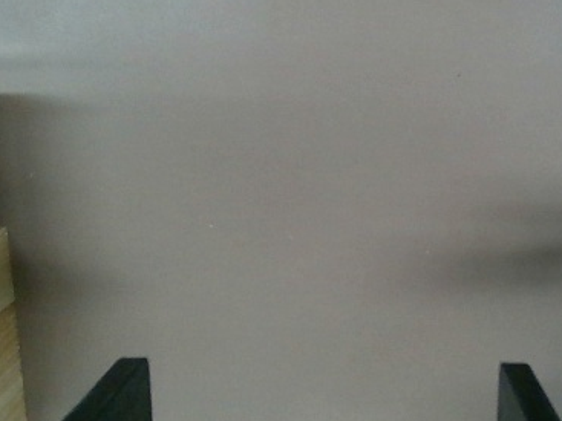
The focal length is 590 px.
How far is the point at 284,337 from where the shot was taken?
1.982 ft

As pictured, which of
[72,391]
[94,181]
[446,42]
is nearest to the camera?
[446,42]

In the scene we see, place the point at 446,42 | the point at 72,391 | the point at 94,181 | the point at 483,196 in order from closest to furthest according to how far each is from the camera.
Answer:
the point at 446,42, the point at 483,196, the point at 94,181, the point at 72,391

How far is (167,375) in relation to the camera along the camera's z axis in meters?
0.629

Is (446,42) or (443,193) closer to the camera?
(446,42)

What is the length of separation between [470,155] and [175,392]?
378 millimetres

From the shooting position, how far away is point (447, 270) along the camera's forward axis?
566mm

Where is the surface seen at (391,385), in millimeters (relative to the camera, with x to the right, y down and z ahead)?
(112, 176, 604)

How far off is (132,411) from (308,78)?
42.1 centimetres

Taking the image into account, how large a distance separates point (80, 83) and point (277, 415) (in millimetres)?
377

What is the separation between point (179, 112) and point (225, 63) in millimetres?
62

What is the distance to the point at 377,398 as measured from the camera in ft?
2.002

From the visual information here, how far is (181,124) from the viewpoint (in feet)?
1.837

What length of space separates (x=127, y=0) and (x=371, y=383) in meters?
0.432

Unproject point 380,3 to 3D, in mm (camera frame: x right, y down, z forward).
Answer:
(88, -184, 508)

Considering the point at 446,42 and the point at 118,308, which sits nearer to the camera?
the point at 446,42

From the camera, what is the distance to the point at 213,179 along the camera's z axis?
1.870 ft

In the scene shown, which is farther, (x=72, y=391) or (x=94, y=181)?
(x=72, y=391)

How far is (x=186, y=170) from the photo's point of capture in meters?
0.571

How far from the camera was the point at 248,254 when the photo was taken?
0.586 metres

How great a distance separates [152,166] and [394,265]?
0.247m

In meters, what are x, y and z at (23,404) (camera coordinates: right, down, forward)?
(-0.254, 0.193, 0.653)

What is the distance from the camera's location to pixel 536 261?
0.553 meters
